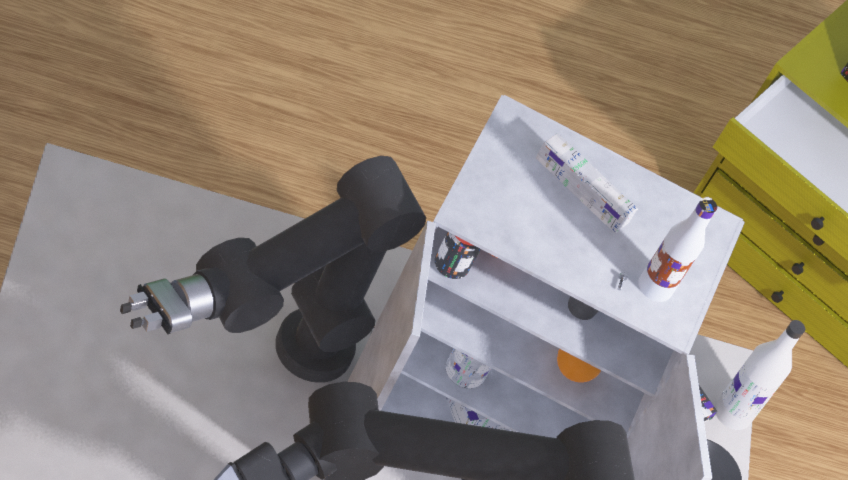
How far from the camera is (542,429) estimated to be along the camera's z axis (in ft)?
13.812

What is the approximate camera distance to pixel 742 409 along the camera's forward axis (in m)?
4.457

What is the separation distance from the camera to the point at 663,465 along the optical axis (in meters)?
3.914

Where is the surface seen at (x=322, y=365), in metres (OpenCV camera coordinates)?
(-0.180, 0.223, 4.288)

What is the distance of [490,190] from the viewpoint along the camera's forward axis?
12.963ft

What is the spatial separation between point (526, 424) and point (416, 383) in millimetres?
251

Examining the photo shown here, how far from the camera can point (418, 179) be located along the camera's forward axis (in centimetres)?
552.5

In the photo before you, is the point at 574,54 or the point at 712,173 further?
the point at 574,54

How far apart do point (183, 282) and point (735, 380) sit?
3.632 feet

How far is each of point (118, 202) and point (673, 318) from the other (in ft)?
3.614

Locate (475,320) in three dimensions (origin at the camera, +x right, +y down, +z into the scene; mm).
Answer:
(88, 138, 4133)

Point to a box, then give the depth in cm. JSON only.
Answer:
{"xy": [586, 183], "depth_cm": 396.1}

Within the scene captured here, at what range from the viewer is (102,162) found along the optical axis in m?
4.448

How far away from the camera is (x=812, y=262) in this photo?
5441 mm

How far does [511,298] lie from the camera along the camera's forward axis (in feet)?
13.154

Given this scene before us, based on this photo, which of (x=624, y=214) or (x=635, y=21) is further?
(x=635, y=21)

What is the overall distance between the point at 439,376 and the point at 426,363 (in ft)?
0.107

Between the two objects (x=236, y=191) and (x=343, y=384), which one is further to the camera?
(x=236, y=191)
